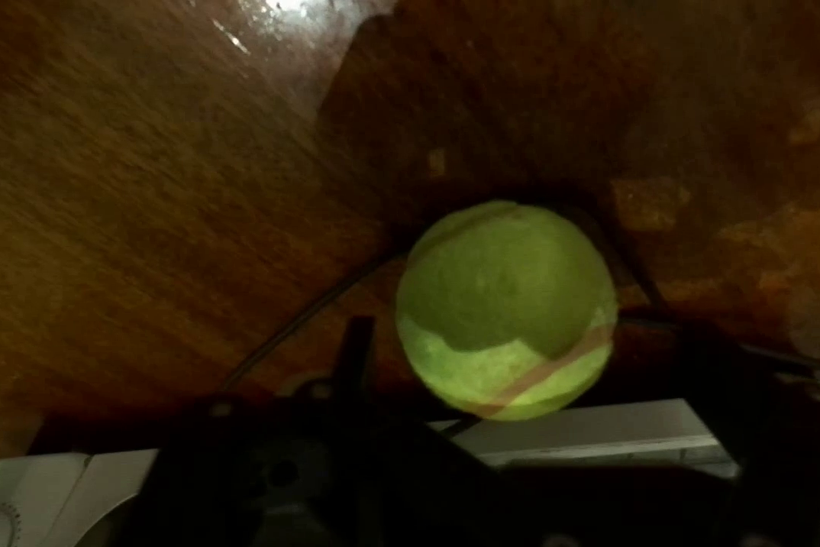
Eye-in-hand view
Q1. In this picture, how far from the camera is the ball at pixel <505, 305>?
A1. 140 mm

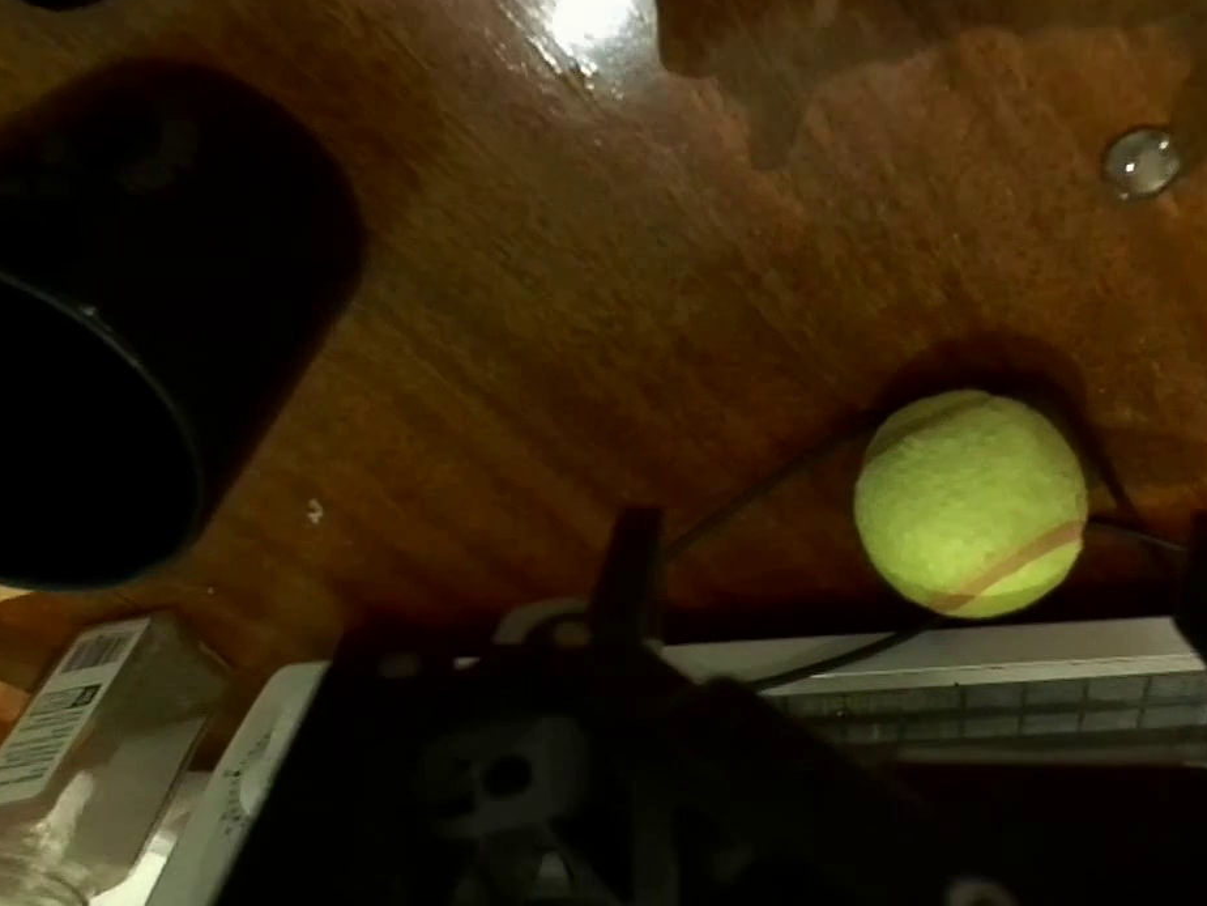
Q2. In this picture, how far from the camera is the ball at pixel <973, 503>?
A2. 245 mm

